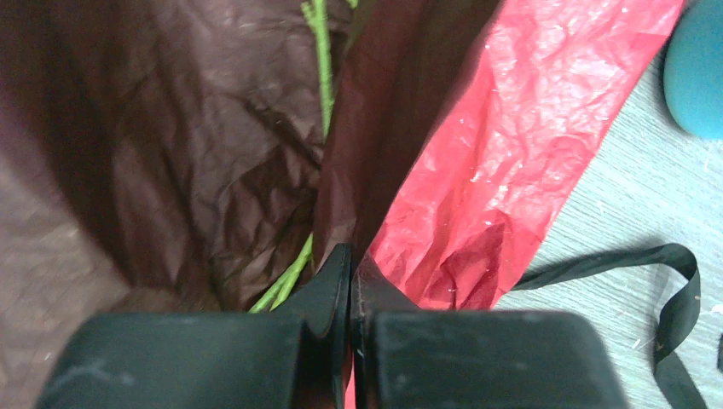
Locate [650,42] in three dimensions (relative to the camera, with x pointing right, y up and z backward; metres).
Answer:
(0.146, 0.083, -0.181)

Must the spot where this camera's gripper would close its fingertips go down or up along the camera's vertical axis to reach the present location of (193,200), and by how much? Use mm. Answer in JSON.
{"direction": "up", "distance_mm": 22}

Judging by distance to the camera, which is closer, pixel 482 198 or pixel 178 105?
pixel 178 105

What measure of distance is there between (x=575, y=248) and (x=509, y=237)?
87 millimetres

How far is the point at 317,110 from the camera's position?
0.636 ft

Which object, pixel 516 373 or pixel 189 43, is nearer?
pixel 516 373

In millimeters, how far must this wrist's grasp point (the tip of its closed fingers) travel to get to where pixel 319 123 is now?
80

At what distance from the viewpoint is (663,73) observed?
0.237 meters

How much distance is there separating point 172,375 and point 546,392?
31 mm

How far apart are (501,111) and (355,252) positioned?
4.74 inches

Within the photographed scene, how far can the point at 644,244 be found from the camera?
27.0 cm

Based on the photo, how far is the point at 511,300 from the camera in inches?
9.86

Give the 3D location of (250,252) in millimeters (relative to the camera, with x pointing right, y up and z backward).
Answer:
(-57, -23, -198)

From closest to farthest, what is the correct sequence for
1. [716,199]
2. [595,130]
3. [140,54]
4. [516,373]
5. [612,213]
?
[516,373]
[140,54]
[595,130]
[612,213]
[716,199]

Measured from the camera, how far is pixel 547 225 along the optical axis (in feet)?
0.673

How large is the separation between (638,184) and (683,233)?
64 millimetres

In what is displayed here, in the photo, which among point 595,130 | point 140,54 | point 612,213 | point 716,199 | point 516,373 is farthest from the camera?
point 716,199

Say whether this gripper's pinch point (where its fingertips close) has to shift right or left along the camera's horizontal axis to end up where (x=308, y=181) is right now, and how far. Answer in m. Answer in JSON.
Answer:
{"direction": "left", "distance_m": 0.023}

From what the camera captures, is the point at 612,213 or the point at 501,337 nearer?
the point at 501,337

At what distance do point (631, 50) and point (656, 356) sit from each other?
0.252 meters

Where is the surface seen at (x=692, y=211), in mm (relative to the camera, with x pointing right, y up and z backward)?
(253, -2, -275)

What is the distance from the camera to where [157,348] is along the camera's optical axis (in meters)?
0.032

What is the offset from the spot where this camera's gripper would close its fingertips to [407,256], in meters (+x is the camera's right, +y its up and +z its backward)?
(0.028, -0.006, -0.037)

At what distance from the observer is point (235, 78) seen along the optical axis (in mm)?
183

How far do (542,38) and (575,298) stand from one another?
0.184 meters

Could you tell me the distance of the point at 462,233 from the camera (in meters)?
0.204

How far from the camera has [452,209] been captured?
19.6 centimetres
